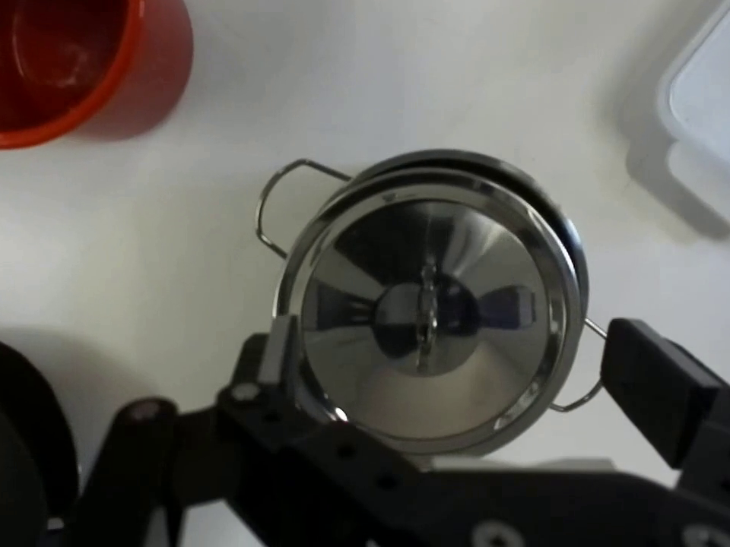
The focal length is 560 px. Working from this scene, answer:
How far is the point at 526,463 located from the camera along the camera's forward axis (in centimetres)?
27.0

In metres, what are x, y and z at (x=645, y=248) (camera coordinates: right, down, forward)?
(0.125, -0.011, 0.253)

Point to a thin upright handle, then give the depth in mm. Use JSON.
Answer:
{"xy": [427, 320], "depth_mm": 175}

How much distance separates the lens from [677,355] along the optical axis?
139 mm

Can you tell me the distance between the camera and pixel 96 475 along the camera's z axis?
0.090 meters

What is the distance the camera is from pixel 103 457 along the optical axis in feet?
0.309

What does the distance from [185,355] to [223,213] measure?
0.070 m

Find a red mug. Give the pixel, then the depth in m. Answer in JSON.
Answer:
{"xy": [153, 83], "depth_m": 0.201}

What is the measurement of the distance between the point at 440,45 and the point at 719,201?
0.432 feet

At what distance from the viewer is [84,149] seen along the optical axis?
0.808ft

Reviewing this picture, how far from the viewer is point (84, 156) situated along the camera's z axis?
0.247 m

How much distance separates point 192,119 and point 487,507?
0.707 feet

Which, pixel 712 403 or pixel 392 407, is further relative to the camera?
pixel 392 407

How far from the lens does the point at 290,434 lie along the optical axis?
9.9cm

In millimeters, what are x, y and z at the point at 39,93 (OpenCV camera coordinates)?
(-141, -78, 237)

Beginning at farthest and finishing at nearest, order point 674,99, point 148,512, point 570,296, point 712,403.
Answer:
point 674,99 > point 570,296 > point 712,403 > point 148,512

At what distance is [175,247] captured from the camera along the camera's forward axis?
253 millimetres

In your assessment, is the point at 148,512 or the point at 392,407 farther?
the point at 392,407

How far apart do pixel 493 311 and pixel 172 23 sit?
0.157 meters
